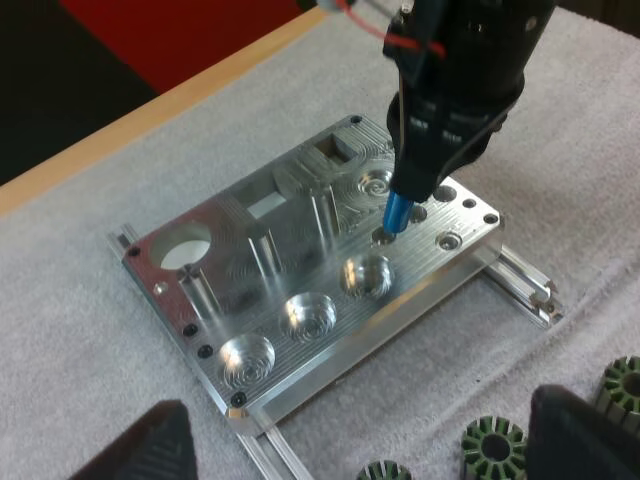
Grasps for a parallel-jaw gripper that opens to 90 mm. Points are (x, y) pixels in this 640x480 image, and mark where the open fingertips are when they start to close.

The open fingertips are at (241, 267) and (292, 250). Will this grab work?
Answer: Yes

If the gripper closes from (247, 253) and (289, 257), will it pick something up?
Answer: Yes

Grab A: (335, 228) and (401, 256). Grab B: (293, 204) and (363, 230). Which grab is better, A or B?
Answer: B

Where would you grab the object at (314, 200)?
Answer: [[295, 207], [357, 232]]

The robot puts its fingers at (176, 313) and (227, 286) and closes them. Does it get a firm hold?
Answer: Yes

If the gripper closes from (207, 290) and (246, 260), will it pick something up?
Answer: No

